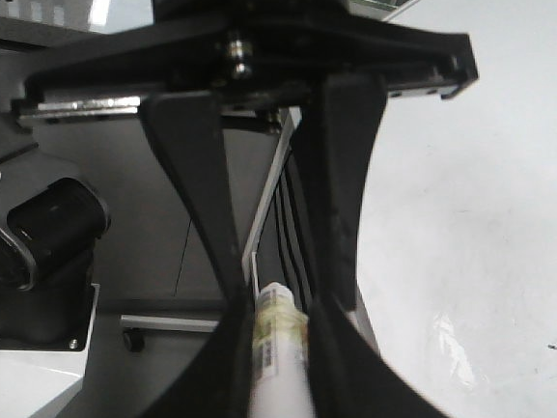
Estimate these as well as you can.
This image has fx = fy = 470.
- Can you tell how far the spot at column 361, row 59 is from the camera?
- 149 mm
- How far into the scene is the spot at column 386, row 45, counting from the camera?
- 145 mm
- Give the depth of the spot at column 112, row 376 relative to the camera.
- 1229 mm
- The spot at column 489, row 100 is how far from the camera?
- 543 mm
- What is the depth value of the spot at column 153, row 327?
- 1284 mm
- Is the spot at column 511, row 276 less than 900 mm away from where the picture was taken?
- yes
